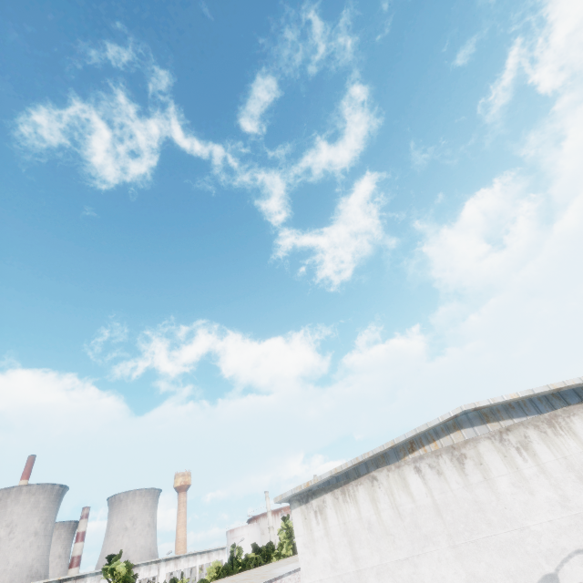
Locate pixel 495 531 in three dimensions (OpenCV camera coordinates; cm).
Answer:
(662, 781, 948)

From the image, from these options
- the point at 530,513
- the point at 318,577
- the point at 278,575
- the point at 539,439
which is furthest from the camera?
the point at 278,575

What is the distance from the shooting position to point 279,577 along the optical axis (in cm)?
2417

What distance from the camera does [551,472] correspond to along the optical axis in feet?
31.6

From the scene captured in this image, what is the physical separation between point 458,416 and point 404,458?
2.70m

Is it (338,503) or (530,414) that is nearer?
(530,414)

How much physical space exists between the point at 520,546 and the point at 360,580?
5376 mm

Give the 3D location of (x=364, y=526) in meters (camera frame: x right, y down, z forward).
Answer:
(2.78, 8.91, 11.03)

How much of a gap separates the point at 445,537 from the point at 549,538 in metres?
2.94

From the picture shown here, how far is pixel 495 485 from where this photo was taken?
10.0 m

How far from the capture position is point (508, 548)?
9.16 meters

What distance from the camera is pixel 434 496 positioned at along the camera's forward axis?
10609 mm

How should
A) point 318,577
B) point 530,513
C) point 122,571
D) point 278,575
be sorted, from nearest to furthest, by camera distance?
point 530,513 → point 318,577 → point 278,575 → point 122,571

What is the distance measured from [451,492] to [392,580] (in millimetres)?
3556

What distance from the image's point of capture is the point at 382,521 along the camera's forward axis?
10.9 m

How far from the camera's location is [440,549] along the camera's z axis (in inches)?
387

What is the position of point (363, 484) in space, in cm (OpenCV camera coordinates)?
(289, 778, 1177)

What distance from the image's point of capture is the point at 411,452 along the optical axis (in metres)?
11.6

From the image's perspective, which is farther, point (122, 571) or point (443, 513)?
point (122, 571)

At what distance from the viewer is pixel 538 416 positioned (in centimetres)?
1048

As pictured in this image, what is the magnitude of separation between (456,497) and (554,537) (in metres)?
2.60

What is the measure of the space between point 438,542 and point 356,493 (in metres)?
3.01

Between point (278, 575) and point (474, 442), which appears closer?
point (474, 442)
